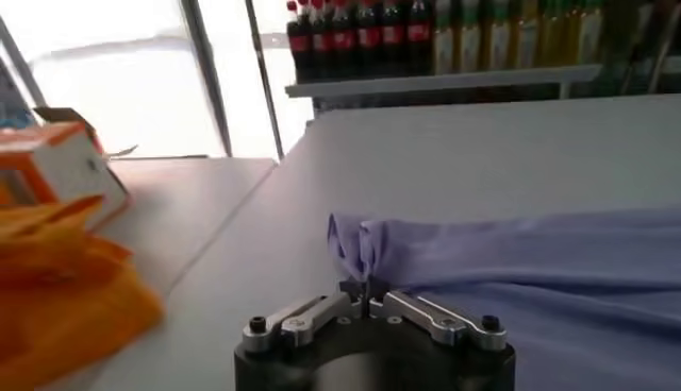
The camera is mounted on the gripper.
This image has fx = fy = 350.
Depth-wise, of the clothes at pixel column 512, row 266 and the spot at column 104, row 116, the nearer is the clothes at pixel column 512, row 266.
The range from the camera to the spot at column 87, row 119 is two hundred eleven centimetres.
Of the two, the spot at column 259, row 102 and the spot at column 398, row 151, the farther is the spot at column 259, row 102.
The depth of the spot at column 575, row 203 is thirty centimetres.
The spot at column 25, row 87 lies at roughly two hundred ten centimetres from the camera.
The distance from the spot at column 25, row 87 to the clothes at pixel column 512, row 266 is two hundred eighty-three centimetres.
